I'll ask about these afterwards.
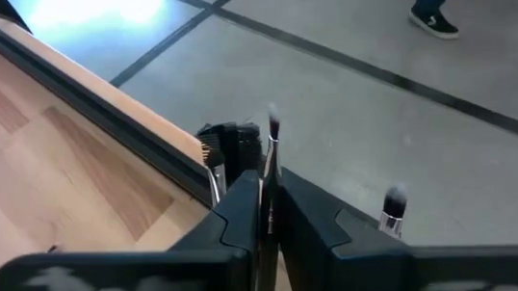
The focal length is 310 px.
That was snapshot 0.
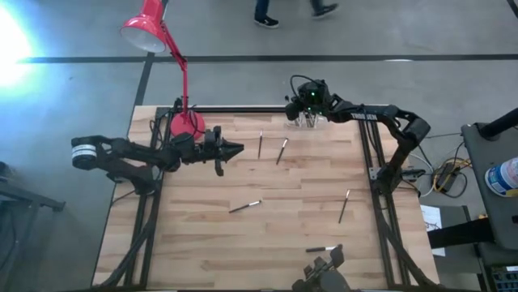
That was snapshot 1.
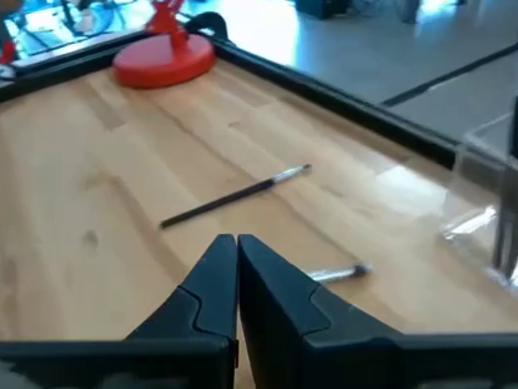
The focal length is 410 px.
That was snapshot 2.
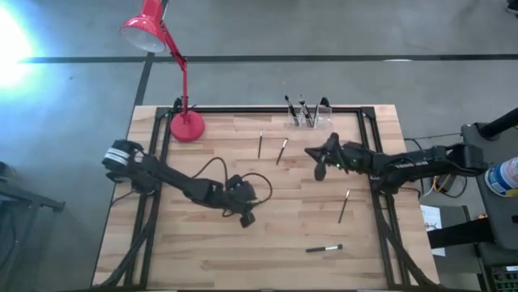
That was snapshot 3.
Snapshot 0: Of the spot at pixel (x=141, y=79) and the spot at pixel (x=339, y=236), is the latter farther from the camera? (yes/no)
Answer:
no
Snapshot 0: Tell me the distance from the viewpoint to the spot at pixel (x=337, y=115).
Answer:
about 1.34 metres
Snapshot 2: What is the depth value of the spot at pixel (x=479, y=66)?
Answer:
about 2.42 metres
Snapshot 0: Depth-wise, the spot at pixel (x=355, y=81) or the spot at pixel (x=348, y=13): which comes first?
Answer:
the spot at pixel (x=355, y=81)
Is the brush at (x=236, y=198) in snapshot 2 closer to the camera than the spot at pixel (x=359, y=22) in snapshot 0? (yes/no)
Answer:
yes
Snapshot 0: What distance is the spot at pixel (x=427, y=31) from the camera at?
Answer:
about 1.62 metres
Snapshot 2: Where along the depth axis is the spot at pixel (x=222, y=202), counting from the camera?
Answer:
about 0.34 metres
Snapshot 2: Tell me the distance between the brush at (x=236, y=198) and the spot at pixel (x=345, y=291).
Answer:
about 0.12 metres
